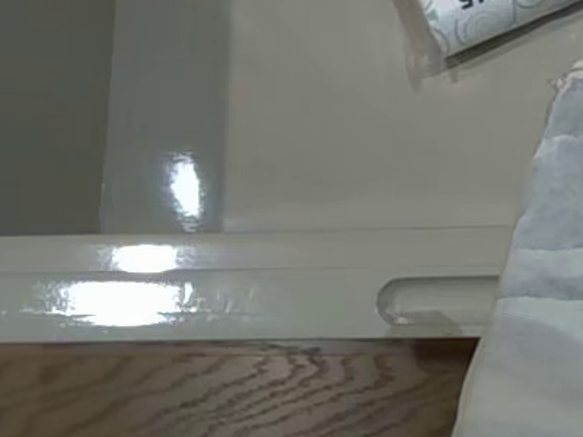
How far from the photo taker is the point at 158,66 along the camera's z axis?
496mm

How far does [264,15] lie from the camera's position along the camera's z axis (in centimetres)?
48.4

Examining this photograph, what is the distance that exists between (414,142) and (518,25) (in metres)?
0.074

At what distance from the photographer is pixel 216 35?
1.607 feet

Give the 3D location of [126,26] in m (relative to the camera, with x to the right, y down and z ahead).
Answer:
(-0.079, -0.097, 0.504)

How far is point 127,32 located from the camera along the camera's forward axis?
0.503 m

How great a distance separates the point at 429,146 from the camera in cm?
45.3

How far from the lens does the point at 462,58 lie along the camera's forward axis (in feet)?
1.487

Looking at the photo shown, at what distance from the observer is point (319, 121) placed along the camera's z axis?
0.469 m

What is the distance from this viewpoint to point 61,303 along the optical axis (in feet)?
1.030

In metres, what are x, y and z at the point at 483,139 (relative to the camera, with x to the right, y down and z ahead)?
(0.090, -0.038, 0.446)

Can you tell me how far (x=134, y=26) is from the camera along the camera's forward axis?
50.3 cm

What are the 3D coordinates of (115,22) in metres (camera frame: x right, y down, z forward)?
(-0.084, -0.099, 0.505)
